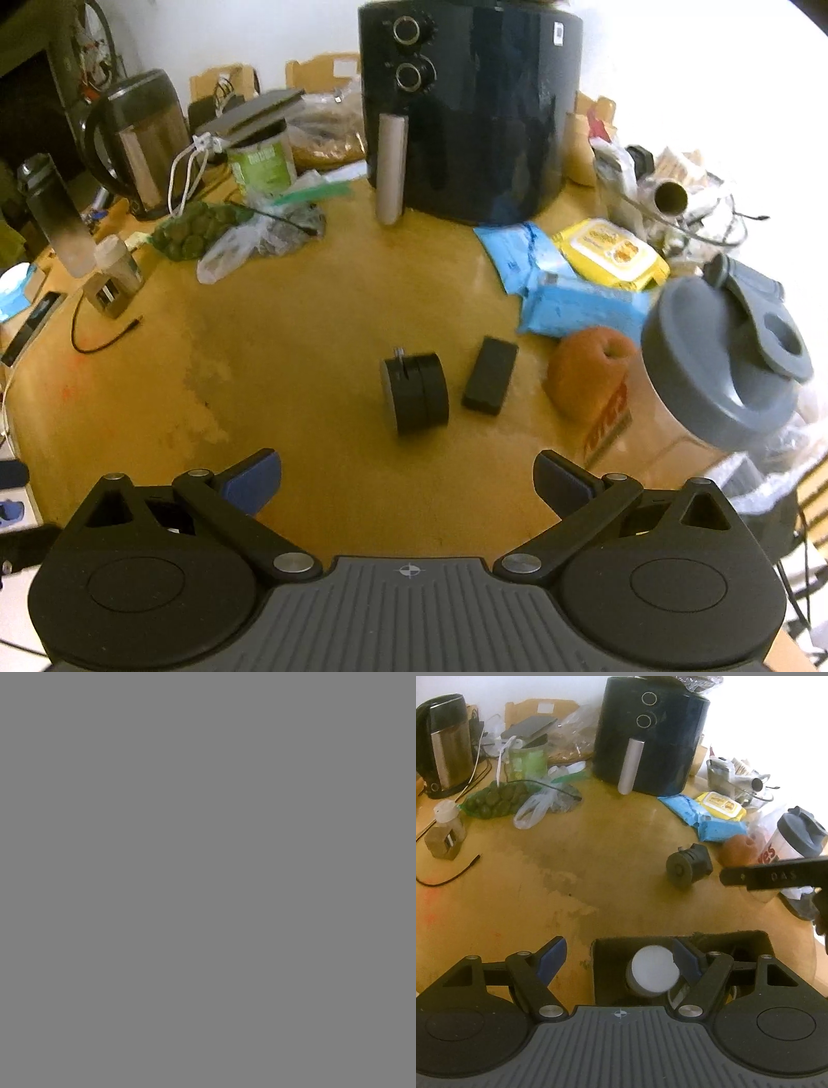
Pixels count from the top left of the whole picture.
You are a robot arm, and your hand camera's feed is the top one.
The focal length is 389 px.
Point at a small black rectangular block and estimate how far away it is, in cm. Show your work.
Location: (491, 375)
Endpoints: (471, 370), (510, 382)
Size in the image = sqrt((510 - 471)**2 + (382 - 370)**2) = 41 px
Actual size ~ 3.3 cm
Depth = focal length * actual size / size in the image = 389 * 3.3 / 41 = 31.3 cm
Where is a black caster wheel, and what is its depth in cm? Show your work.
Location: (414, 391)
Endpoints: (407, 355), (427, 430)
Size in the image = sqrt((427 - 407)**2 + (430 - 355)**2) = 78 px
Actual size ~ 5.5 cm
Depth = focal length * actual size / size in the image = 389 * 5.5 / 78 = 27.4 cm
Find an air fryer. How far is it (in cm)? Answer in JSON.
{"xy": [465, 104], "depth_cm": 33.6}
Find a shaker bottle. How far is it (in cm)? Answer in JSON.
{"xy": [713, 373], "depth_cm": 11.7}
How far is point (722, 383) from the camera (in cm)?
11.4
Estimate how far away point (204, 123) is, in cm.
59.4
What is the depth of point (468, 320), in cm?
36.9
